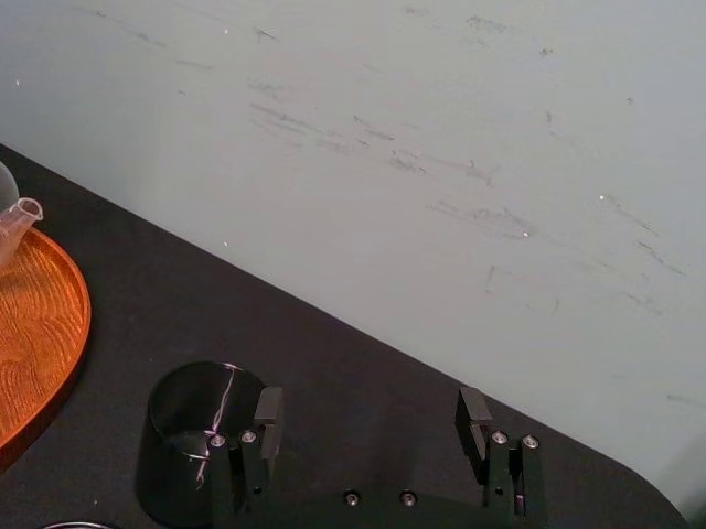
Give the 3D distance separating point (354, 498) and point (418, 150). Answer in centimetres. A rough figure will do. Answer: roughly 30 cm
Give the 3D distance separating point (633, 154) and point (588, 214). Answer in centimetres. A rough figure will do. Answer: roughly 5 cm
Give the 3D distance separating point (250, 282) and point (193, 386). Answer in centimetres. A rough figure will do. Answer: roughly 21 cm
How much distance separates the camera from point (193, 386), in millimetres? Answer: roughly 247 mm
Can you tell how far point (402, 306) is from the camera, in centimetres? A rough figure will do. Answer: roughly 42 cm
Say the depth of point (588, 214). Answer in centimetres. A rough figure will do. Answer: roughly 33 cm
